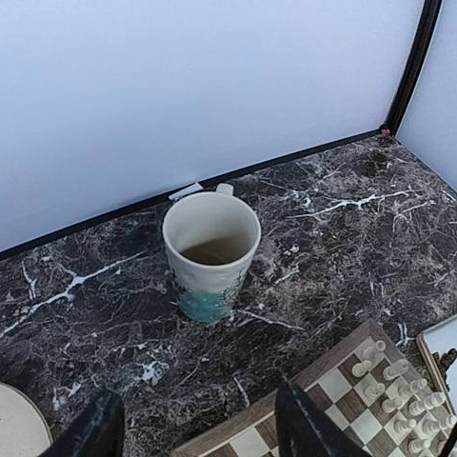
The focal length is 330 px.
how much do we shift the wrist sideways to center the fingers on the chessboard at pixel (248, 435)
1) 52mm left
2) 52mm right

2) 52mm right

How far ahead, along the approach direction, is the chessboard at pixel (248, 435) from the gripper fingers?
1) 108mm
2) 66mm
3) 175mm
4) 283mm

1) 108mm

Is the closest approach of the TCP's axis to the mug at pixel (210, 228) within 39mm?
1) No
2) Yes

1) No

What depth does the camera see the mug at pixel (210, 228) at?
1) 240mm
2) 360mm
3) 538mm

2) 360mm

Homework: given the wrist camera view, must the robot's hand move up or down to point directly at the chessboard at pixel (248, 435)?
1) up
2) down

2) down

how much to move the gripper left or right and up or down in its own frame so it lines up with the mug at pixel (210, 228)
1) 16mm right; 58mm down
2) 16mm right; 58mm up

1) 16mm right; 58mm down

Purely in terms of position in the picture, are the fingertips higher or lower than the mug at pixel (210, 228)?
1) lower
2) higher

1) lower

